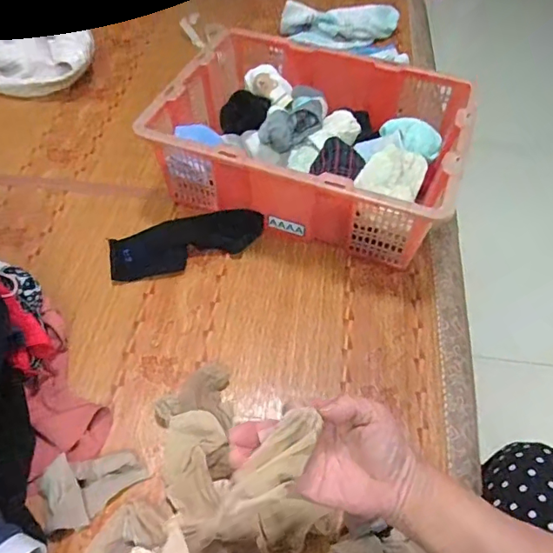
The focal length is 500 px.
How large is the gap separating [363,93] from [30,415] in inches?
28.41

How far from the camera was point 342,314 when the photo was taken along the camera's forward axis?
72.5 cm

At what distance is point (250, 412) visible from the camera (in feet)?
2.101

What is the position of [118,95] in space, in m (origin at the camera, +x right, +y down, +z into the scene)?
(-0.325, -0.373, 1.029)

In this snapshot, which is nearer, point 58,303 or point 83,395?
point 83,395

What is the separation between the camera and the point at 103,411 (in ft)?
2.015

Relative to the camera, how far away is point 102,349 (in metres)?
0.681

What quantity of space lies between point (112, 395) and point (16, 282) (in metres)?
0.208

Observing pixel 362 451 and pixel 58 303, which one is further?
pixel 58 303

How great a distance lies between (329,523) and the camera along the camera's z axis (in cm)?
54.8

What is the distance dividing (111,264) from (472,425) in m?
0.560

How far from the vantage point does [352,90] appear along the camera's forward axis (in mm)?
882

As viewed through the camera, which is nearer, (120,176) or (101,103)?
(120,176)

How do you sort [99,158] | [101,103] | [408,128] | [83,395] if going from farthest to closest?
[101,103], [99,158], [408,128], [83,395]

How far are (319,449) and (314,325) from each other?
0.300 m

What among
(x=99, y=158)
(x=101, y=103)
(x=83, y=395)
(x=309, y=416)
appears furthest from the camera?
(x=101, y=103)

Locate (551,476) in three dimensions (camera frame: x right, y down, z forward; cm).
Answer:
(30.9, 22.4, 56.1)

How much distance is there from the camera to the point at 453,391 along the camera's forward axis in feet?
2.199

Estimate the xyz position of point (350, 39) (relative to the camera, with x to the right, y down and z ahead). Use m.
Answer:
(0.165, -0.527, 1.113)

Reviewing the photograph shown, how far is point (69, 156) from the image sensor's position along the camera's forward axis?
912 mm

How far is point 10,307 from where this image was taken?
640mm

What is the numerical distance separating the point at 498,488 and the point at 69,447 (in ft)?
1.657

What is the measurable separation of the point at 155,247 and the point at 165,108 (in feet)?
0.694
